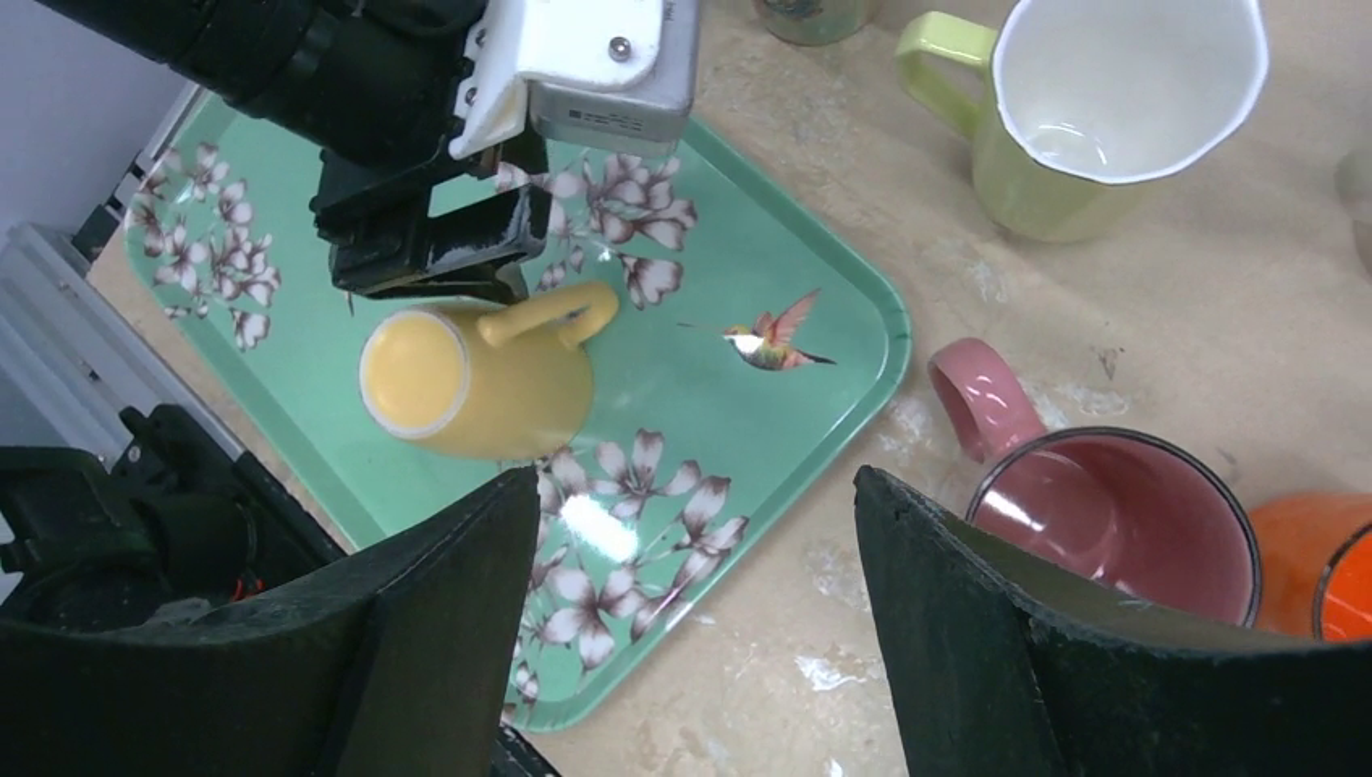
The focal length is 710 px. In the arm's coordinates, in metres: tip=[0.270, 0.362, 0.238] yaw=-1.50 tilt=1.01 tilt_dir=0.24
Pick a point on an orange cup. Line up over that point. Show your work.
Orange cup: at (1312, 526)
Spot straight below the gripper: (801, 523)
Offset right in the picture ≈ 0.193 m
Offset up in the picture ≈ -0.002 m
Picture right, in the arm's axes = (cos(yaw), sin(yaw)) = (cos(-1.50), sin(-1.50)) = (0.071, -0.997)
Picture up, in the arm's axes = (-sin(yaw), cos(yaw)) = (0.997, 0.071)
Move = offset right × picture right + offset up × picture up = 0.193 × (0.071, -0.997) + (-0.002) × (0.997, 0.071) = (0.012, -0.193) m
Goal = tip + move = (0.270, 0.362) + (0.012, -0.193) = (0.282, 0.169) m
Distance to move = √(0.012² + (-0.193)²) = 0.193 m
Already lined up (within 0.02 m)? 0.193 ≥ 0.02, so no
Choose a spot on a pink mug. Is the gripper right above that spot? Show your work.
Pink mug: at (1097, 494)
Spot straight below the gripper: (801, 523)
Offset right in the picture ≈ 0.135 m
Offset up in the picture ≈ 0.012 m
Picture right, in the arm's axes = (cos(yaw), sin(yaw)) = (cos(-1.50), sin(-1.50)) = (0.071, -0.997)
Picture up, in the arm's axes = (-sin(yaw), cos(yaw)) = (0.997, 0.071)
Move = offset right × picture right + offset up × picture up = 0.135 × (0.071, -0.997) + 0.012 × (0.997, 0.071) = (0.022, -0.134) m
Goal = tip + move = (0.270, 0.362) + (0.022, -0.134) = (0.292, 0.228) m
Distance to move = √(0.022² + (-0.134)²) = 0.136 m
Lined up (within 0.02 m)? 0.136 ≥ 0.02, so no
